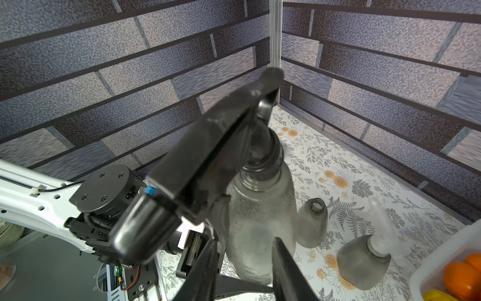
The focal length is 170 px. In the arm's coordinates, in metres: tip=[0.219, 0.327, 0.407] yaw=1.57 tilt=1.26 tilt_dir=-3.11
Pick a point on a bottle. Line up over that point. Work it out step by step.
Bottle: pixel (311, 225)
Where the gripper would land: (255, 288)
Gap right in the picture: about 0.120 m
Gap up in the picture: about 0.128 m
Picture right, in the arm's axes = (cos(yaw), sin(yaw)) = (cos(1.57), sin(1.57)) = (0.001, 1.000)
Picture up, in the arm's axes = (-sin(yaw), cos(yaw)) = (-1.000, 0.001)
Move = gap right * picture right + gap up * picture up = 0.120 * (0.001, 1.000) + 0.128 * (-1.000, 0.001) = (-0.128, 0.120) m
Target = tip + move = (0.219, 0.327) + (-0.128, 0.120) = (0.091, 0.447) m
Length of the move = sqrt((-0.128)^2 + 0.120^2) = 0.175 m
Already lined up (within 0.02 m)? 0.175 >= 0.02, so no
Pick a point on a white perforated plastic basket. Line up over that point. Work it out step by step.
White perforated plastic basket: pixel (435, 260)
Where the gripper would land: (255, 288)
Gap right in the picture: about 0.328 m
Gap up in the picture: about 0.060 m
Picture right, in the arm's axes = (cos(yaw), sin(yaw)) = (cos(1.57), sin(1.57)) = (0.001, 1.000)
Picture up, in the arm's axes = (-sin(yaw), cos(yaw)) = (-1.000, 0.001)
Move = gap right * picture right + gap up * picture up = 0.328 * (0.001, 1.000) + 0.060 * (-1.000, 0.001) = (-0.060, 0.328) m
Target = tip + move = (0.219, 0.327) + (-0.060, 0.328) = (0.159, 0.655) m
Length of the move = sqrt((-0.060)^2 + 0.328^2) = 0.333 m
Already lined up (within 0.02 m)? 0.333 >= 0.02, so no
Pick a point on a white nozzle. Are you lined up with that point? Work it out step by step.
White nozzle: pixel (384, 241)
Where the gripper would land: (255, 288)
Gap right in the picture: about 0.209 m
Gap up in the picture: about 0.069 m
Picture right, in the arm's axes = (cos(yaw), sin(yaw)) = (cos(1.57), sin(1.57)) = (0.001, 1.000)
Picture up, in the arm's axes = (-sin(yaw), cos(yaw)) = (-1.000, 0.001)
Move = gap right * picture right + gap up * picture up = 0.209 * (0.001, 1.000) + 0.069 * (-1.000, 0.001) = (-0.069, 0.209) m
Target = tip + move = (0.219, 0.327) + (-0.069, 0.209) = (0.150, 0.536) m
Length of the move = sqrt((-0.069)^2 + 0.209^2) = 0.220 m
Lined up (within 0.02 m)? 0.220 >= 0.02, so no
